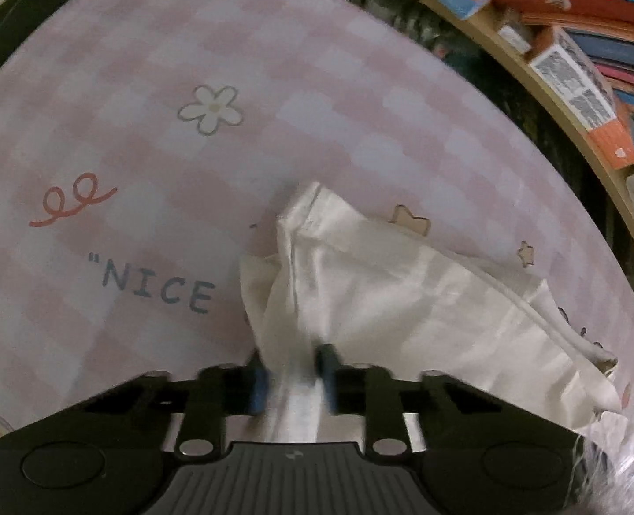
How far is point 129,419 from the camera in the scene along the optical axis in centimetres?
5.5

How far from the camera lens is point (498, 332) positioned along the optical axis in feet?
0.53

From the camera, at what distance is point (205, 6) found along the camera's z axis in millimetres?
197

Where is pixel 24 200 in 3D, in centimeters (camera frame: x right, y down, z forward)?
(-19.3, -4.2, 15.2)

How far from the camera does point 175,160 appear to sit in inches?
7.00

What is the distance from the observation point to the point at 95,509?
33 mm

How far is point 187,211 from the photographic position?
17.6 centimetres

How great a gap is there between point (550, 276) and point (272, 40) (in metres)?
0.29

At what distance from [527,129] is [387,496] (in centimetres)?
31.9

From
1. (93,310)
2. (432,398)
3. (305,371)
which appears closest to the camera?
(432,398)

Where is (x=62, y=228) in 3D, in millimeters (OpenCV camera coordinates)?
(-155, -20, 157)

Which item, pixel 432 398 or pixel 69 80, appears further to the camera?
pixel 69 80

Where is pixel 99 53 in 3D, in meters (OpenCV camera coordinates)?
(-0.161, -0.160, 0.175)

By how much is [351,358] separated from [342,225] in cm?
6.1

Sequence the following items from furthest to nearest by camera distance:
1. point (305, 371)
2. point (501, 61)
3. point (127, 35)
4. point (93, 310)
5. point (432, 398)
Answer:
point (501, 61), point (127, 35), point (93, 310), point (305, 371), point (432, 398)

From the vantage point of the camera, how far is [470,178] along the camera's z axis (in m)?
0.22

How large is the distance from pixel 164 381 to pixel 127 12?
28.7 cm

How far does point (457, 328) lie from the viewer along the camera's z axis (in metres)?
0.16

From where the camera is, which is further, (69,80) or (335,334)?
(69,80)

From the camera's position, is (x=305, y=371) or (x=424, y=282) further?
(x=424, y=282)

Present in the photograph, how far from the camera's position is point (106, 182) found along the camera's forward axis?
16.7 centimetres

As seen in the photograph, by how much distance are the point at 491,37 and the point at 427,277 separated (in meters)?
0.23

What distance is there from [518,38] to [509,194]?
0.486ft
